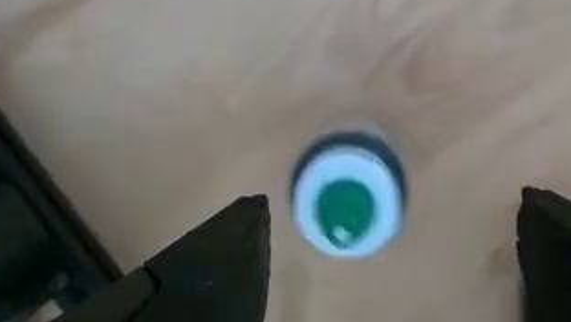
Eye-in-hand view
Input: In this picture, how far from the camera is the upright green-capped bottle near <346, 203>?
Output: 158 mm
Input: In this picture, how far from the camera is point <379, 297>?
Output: 262 mm
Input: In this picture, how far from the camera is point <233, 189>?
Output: 262 mm
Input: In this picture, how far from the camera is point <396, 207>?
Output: 158 mm
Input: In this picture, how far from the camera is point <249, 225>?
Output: 91 mm
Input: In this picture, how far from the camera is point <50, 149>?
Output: 268 mm
